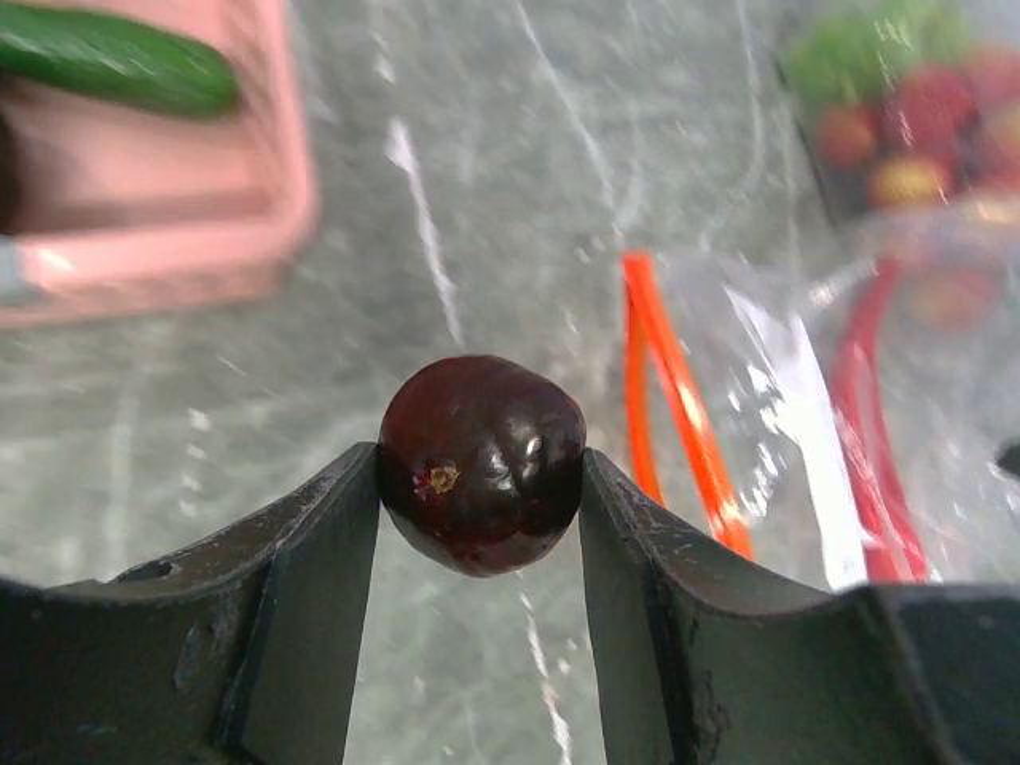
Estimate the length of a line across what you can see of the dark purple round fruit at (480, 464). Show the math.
True size ≈ 5.0 cm
Edges: (470, 574), (490, 356)
Apparent size = √((490 - 470)² + (574 - 356)²) = 219 px
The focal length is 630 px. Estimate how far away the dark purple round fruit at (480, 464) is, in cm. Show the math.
Depth = focal length · true size / apparent size = 630 · 5.0 / 219 = 14.4 cm
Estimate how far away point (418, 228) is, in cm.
26.0
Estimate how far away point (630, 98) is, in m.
0.311
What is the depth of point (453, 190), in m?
0.268
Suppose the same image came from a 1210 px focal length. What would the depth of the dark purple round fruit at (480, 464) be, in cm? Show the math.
Depth = focal length · true size / apparent size = 1210 · 5.0 / 219 = 27.6 cm
